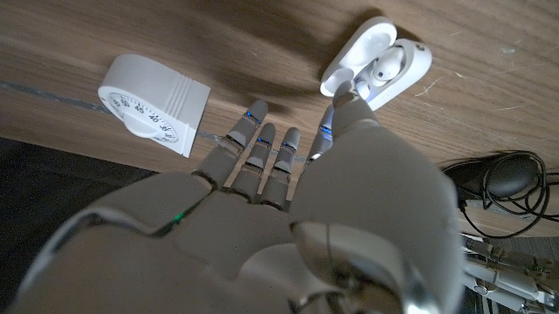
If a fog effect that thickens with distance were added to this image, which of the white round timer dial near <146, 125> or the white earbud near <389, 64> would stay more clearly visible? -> The white earbud
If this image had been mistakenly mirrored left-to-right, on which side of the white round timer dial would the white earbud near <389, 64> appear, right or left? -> Left
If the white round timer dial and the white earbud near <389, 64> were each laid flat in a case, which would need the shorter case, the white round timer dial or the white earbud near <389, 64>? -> The white earbud
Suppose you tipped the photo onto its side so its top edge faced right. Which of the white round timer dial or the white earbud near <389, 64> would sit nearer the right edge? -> The white earbud
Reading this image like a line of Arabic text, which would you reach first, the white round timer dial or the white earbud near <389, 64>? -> The white earbud
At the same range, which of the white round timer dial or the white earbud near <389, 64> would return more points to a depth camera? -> The white round timer dial
